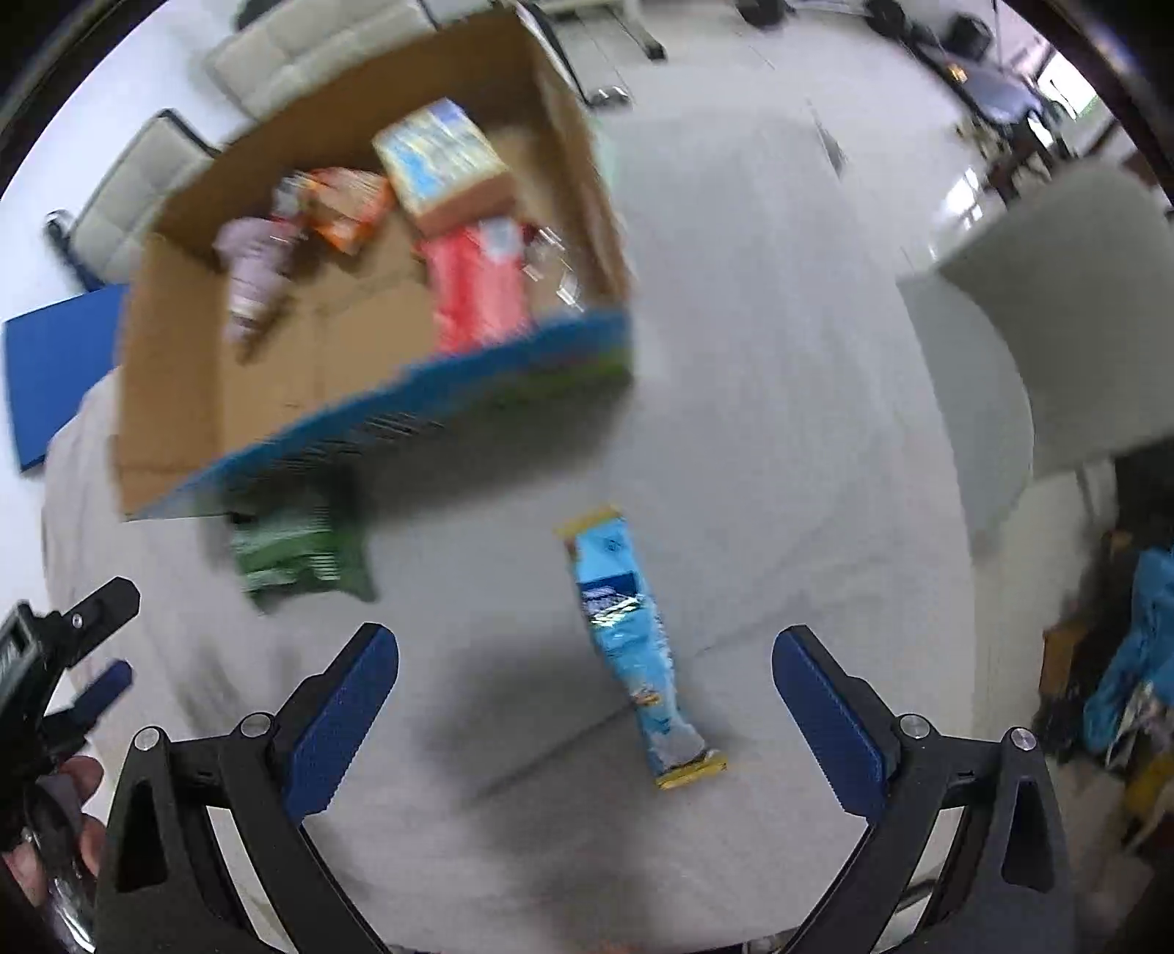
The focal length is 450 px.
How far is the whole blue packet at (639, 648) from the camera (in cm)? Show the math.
Real span ≈ 3.6 cm
Opposite edges: (605, 663), (668, 637)
Apparent span = √((668 − 605)² + (663 − 637)²) = 68 px
Depth = focal length × real span ÷ apparent span = 450 × 3.6 ÷ 68 = 23.8 cm
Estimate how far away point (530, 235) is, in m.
0.244
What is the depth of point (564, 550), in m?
0.253
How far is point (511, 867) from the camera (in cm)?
24.6
